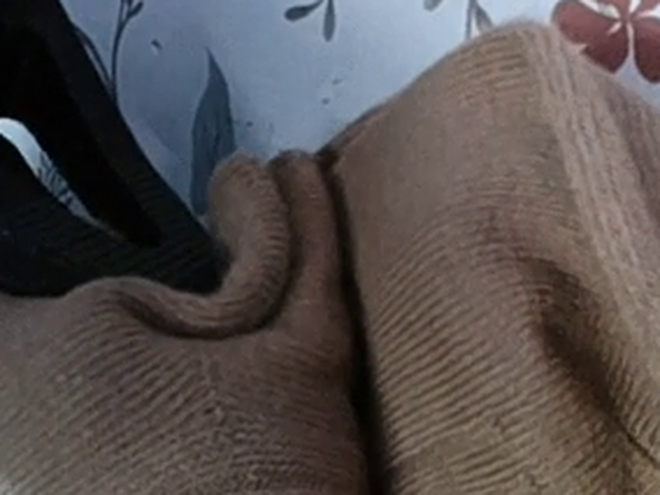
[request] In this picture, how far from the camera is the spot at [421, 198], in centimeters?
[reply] It's about 8.5cm away.
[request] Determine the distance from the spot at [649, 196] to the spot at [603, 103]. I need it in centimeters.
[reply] ~1.0cm
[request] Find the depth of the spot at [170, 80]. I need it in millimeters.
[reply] Looks like 147mm.
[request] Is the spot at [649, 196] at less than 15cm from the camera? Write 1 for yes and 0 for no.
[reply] 1
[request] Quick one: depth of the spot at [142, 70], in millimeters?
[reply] About 155mm from the camera.
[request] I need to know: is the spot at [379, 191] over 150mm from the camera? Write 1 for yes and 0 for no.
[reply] 0
